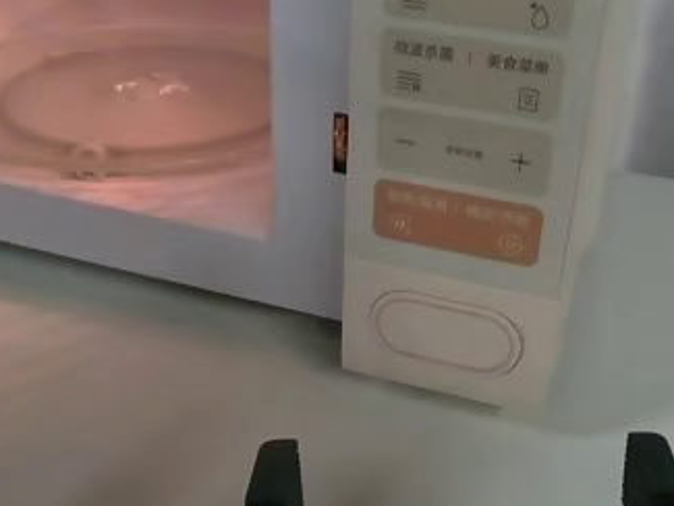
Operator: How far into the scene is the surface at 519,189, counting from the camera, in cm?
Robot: It's 26.4 cm away.
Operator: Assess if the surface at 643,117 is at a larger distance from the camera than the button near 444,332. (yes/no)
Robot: Yes.
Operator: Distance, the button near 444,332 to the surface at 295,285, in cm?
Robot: Just about 6.4 cm.
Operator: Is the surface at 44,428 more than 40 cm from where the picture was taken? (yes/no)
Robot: No.
